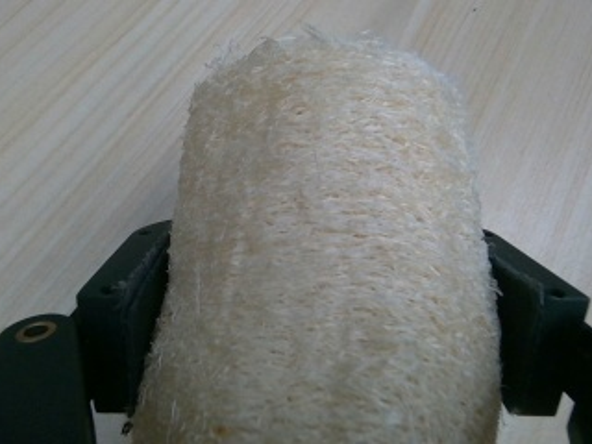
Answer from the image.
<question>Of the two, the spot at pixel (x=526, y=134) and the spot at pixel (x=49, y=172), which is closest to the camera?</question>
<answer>the spot at pixel (x=49, y=172)</answer>
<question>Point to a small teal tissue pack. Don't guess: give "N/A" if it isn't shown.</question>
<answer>N/A</answer>
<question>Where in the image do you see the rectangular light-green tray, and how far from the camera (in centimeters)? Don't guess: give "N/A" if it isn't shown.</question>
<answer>N/A</answer>
